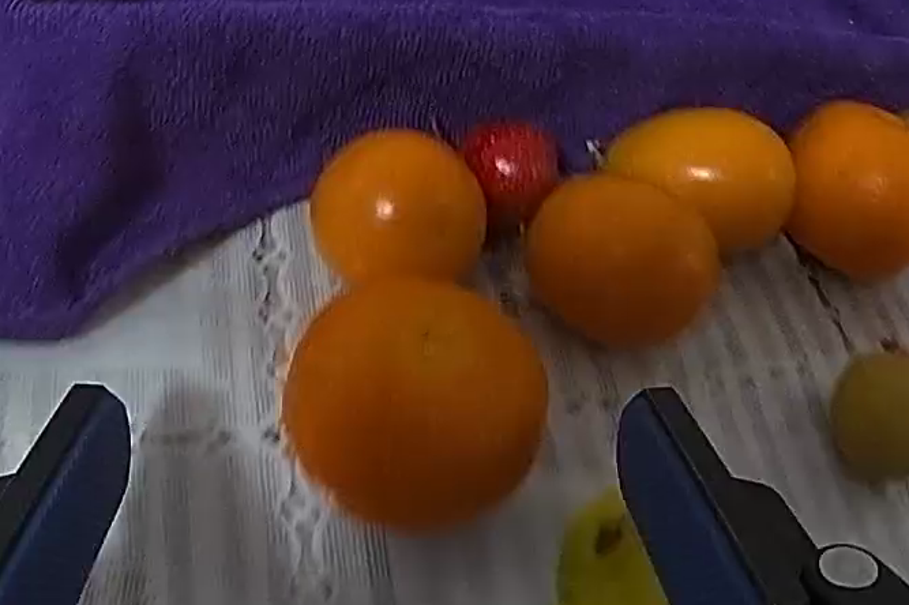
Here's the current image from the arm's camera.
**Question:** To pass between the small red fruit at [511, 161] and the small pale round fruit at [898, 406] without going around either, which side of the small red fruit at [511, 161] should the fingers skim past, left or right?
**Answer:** Right

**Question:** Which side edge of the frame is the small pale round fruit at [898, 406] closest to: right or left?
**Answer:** Right

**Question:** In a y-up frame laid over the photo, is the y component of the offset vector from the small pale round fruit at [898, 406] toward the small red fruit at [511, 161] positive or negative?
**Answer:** Positive

